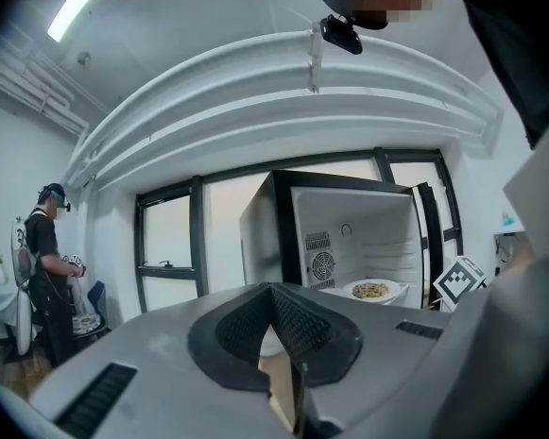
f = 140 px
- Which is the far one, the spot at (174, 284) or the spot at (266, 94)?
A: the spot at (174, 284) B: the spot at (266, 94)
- A
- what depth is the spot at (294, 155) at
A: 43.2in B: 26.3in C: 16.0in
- A
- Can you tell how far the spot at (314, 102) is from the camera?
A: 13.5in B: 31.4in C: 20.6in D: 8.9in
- B
